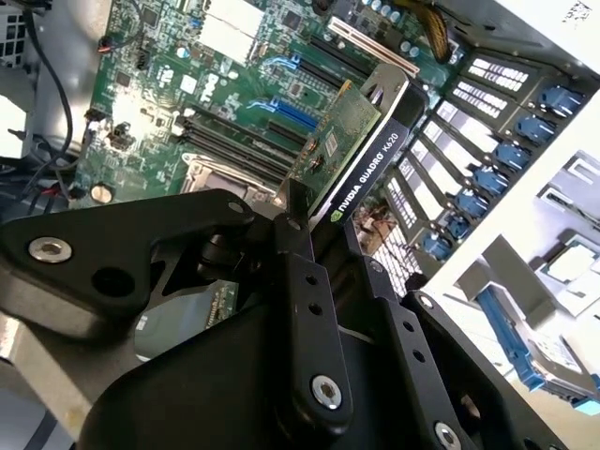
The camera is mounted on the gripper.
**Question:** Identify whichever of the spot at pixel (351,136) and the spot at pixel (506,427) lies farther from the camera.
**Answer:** spot at pixel (351,136)

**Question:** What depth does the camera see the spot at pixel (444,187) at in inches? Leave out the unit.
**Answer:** 11.2

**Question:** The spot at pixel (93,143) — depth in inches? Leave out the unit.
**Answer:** 14.1

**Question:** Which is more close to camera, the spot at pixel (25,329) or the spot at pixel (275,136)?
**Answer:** spot at pixel (25,329)

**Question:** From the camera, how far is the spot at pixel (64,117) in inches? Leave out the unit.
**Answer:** 14.2

